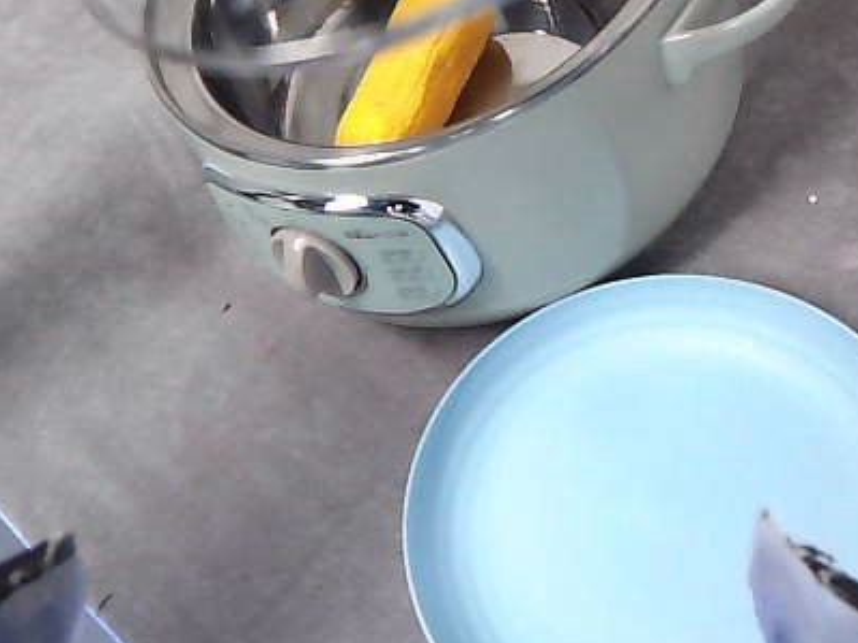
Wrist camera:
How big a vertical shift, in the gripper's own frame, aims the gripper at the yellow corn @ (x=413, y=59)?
up 4.7 cm
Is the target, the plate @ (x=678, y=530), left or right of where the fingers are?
right
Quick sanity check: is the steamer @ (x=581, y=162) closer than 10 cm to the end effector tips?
no
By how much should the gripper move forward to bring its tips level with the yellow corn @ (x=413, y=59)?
32.9 cm
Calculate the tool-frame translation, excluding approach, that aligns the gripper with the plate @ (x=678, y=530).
right 9.8 cm; down 11.9 cm
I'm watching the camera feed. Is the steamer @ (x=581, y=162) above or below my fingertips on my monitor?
above
